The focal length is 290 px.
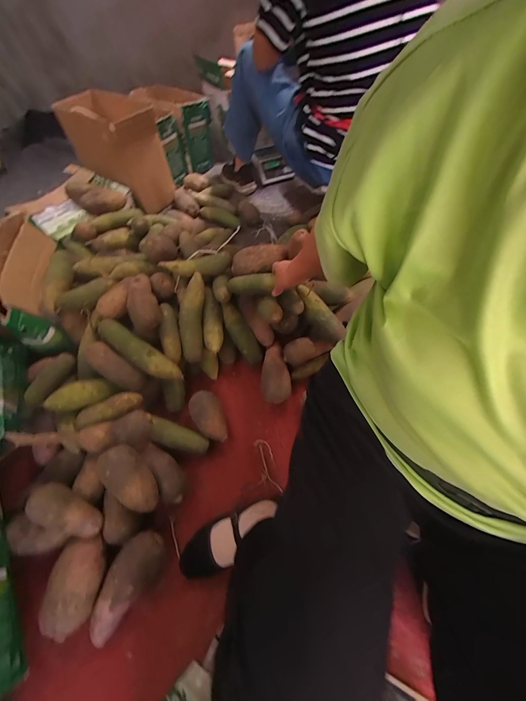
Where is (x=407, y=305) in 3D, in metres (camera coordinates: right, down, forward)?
(0.112, -0.035, 0.223)

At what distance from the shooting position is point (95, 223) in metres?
1.02

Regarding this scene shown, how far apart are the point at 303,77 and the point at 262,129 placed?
0.43 m

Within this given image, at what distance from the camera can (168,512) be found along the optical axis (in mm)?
626

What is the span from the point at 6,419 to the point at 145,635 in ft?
1.66

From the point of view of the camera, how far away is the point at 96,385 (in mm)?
669

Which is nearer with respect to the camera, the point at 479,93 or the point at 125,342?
the point at 479,93

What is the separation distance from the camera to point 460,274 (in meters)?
0.18

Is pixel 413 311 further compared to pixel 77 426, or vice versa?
pixel 77 426

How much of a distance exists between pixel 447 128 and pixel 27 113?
2.23 metres

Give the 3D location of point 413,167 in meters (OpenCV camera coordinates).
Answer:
(0.092, -0.112, 0.176)

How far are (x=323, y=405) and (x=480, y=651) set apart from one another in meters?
0.30

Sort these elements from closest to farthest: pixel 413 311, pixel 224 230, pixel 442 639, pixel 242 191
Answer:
pixel 413 311, pixel 442 639, pixel 224 230, pixel 242 191

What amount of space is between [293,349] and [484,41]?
2.057 feet

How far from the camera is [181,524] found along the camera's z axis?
61.9 cm

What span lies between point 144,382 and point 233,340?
25.5 centimetres

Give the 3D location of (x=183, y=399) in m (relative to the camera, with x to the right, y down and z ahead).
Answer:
(-0.202, 0.125, 0.730)

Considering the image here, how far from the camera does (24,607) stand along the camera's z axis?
20.73 inches

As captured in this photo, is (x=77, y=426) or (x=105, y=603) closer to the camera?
(x=105, y=603)

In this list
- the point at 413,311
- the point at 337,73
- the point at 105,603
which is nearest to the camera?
the point at 413,311

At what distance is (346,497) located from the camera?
1.079 ft

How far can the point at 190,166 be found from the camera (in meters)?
1.42

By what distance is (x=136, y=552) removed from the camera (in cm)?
53.0
